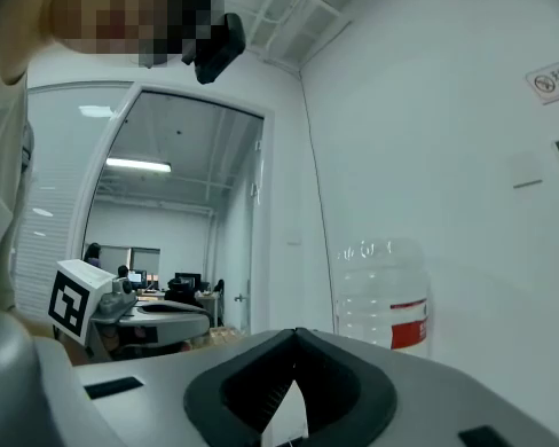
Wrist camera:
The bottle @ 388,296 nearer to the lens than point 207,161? Yes.
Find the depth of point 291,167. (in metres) 1.175 metres.
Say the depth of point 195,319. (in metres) 0.168 metres.
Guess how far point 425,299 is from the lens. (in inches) 11.9 inches.
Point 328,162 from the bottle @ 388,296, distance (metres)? 0.801 metres.
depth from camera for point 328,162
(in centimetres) 93.2 centimetres.
